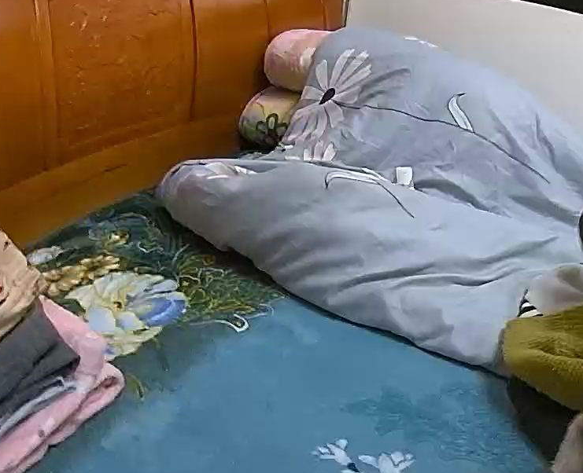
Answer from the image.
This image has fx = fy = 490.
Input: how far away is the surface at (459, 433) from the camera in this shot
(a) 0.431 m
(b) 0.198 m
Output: (a) 0.431 m
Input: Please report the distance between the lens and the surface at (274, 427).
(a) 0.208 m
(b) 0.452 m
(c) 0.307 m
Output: (b) 0.452 m
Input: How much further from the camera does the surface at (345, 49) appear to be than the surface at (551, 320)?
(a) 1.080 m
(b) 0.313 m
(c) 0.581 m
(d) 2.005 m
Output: (c) 0.581 m
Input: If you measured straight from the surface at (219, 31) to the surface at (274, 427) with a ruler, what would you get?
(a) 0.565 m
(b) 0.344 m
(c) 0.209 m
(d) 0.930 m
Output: (d) 0.930 m
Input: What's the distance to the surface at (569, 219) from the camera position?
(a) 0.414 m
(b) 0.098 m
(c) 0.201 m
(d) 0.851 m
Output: (d) 0.851 m
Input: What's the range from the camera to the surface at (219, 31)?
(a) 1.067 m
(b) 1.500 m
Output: (a) 1.067 m
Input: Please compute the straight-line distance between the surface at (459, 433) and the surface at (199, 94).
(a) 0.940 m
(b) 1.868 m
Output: (a) 0.940 m
